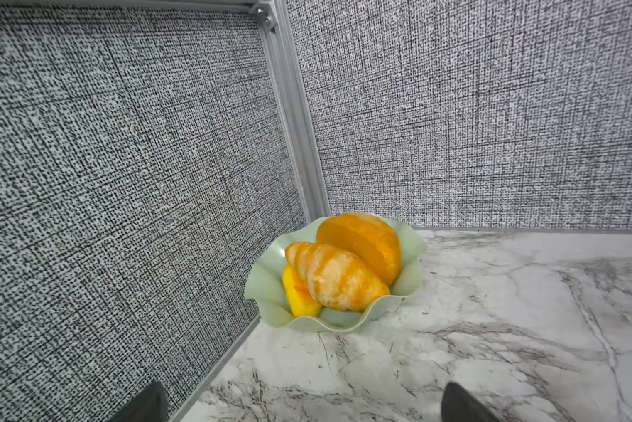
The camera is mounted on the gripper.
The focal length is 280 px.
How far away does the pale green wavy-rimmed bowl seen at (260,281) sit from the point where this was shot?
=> 34.1 centimetres
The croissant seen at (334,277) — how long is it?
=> 11.6 centimetres
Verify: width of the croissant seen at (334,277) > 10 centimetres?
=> Nope
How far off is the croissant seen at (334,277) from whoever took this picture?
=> 29.6 centimetres
